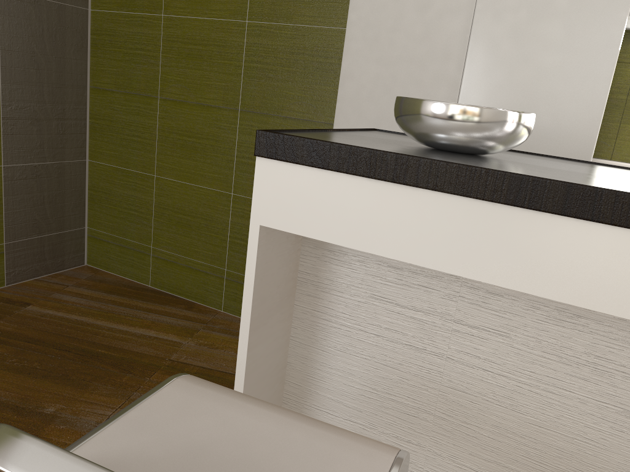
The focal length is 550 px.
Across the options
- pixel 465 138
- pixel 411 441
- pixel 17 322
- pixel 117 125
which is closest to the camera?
pixel 465 138

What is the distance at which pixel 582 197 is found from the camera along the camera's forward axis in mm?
855

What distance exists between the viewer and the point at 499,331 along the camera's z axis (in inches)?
45.8

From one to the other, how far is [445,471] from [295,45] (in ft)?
6.29

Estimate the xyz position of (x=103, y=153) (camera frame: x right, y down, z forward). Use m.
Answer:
(-1.23, -0.48, 3.17)

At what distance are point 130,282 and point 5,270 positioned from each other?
64 centimetres

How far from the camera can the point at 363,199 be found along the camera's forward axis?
1.03 metres

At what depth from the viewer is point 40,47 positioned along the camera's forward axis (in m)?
2.81

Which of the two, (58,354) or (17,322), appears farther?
(17,322)

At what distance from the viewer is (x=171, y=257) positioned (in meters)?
3.07

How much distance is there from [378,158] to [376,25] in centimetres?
153

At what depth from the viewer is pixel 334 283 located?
1323 mm

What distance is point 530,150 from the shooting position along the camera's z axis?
213cm

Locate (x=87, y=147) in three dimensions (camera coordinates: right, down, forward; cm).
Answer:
(-134, -52, 322)

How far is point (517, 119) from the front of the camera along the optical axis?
1.11m

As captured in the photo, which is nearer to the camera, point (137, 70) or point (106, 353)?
point (106, 353)

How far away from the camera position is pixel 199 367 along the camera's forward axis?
2.38 metres

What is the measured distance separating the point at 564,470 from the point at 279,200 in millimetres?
826

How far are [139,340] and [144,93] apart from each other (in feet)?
4.35

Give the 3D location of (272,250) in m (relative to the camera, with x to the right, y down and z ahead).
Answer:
(-0.10, 0.03, 1.22)

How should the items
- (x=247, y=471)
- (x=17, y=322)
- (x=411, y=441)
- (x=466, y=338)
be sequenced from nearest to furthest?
(x=247, y=471) < (x=466, y=338) < (x=411, y=441) < (x=17, y=322)

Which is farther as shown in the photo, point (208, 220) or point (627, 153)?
point (208, 220)

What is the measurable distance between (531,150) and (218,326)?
1.70 m
